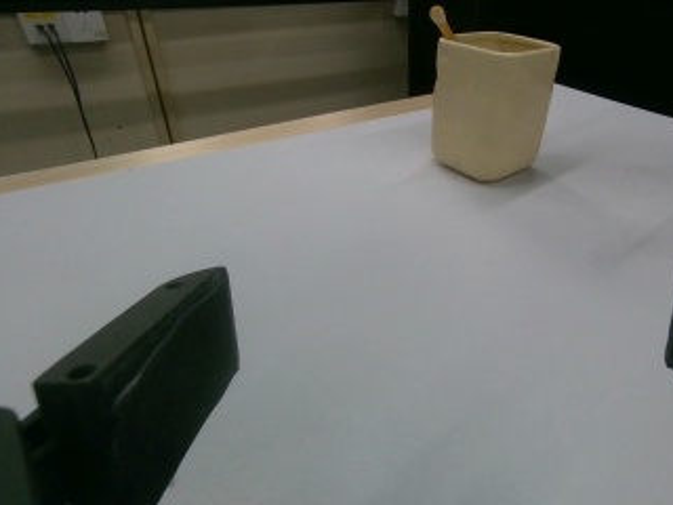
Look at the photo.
Q: How much is the width of the cup at column 491, row 102, in centimeters?
A: 9.9 centimeters
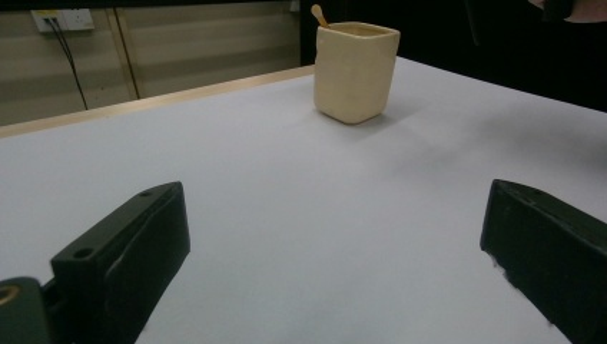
Q: How much is the width of the beige cup at column 355, row 69, in centimeters?
A: 10.1 centimeters
